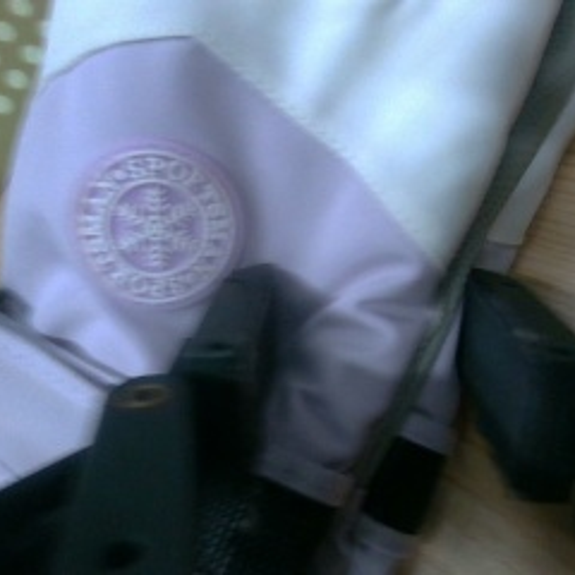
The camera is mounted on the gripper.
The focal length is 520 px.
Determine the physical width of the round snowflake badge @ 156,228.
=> 0.030 metres.
